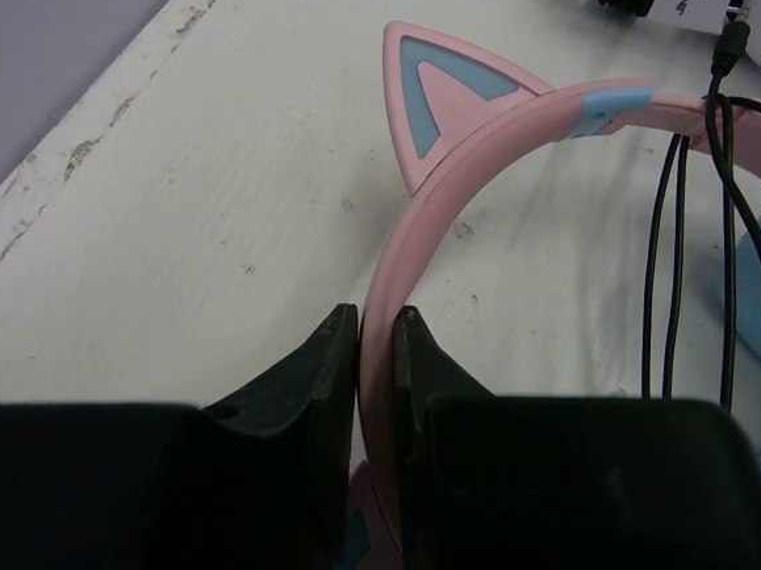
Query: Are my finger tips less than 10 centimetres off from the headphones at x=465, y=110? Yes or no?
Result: yes
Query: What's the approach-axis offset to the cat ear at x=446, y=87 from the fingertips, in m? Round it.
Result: 0.05
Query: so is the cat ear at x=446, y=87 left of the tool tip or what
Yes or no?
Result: no
